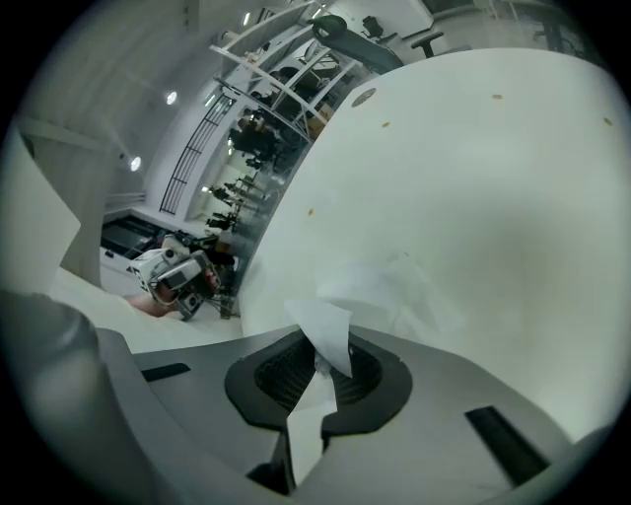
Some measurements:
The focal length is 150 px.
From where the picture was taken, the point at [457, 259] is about 65 millimeters away.
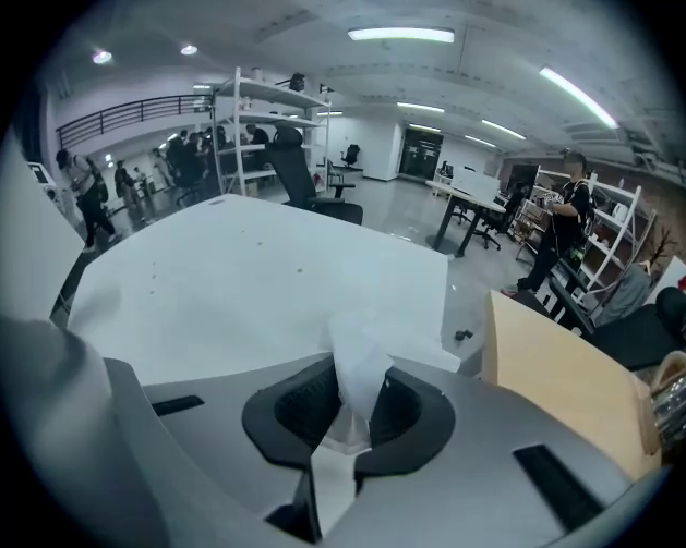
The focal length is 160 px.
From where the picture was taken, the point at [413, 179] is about 5517 millimeters away.
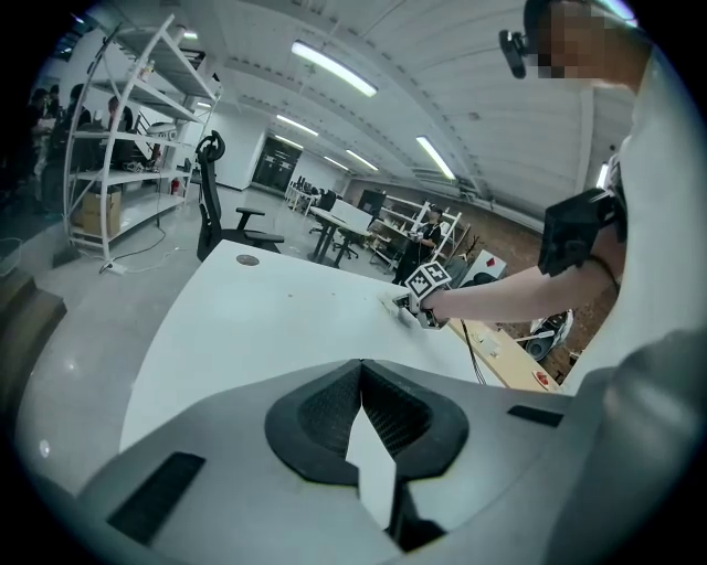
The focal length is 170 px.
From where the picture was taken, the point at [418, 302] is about 396 millimeters away.
